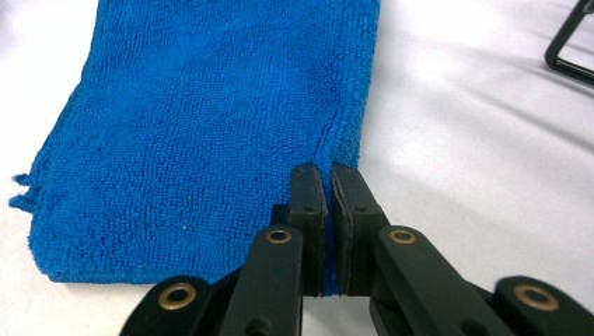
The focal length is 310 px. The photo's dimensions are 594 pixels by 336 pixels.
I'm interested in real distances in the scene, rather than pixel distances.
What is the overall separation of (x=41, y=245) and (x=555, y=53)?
20.1cm

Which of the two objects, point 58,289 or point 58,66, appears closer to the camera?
point 58,289

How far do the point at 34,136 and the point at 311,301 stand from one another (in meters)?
0.185

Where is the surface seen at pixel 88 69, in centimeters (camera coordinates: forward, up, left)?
(15.0, 4.9, 10.3)

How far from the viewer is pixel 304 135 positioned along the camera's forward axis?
0.102 m

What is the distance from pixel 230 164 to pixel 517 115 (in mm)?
110

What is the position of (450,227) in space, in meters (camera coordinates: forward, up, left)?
(0.106, -0.021, -0.054)

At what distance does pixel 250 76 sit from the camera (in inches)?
4.87

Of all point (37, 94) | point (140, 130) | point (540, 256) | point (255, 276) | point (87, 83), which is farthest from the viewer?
point (37, 94)

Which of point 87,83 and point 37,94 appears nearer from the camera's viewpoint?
point 87,83

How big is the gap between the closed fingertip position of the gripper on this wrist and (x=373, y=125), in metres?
0.038

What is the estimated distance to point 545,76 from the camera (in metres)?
0.121

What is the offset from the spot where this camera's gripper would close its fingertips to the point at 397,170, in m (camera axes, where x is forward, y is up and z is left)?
(0.007, 0.006, -0.031)

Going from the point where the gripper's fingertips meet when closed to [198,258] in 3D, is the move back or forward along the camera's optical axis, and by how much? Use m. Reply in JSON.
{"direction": "back", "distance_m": 0.018}

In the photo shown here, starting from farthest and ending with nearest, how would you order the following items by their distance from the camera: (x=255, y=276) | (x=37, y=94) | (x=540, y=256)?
(x=37, y=94) → (x=540, y=256) → (x=255, y=276)

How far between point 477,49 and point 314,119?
0.087 metres

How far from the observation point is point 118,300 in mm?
121

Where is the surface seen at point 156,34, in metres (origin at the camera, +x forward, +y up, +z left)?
(0.153, 0.068, 0.071)

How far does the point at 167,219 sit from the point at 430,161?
0.097 metres

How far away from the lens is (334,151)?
9.5cm

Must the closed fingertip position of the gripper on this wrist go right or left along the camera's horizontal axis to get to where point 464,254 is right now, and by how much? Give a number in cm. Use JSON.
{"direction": "right", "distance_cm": 4.8}

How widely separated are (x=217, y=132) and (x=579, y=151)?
0.129m

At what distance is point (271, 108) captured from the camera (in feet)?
0.369

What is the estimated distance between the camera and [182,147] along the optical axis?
0.111 meters

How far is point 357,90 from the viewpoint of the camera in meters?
0.099

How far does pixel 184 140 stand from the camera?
113 millimetres

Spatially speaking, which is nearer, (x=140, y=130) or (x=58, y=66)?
(x=140, y=130)
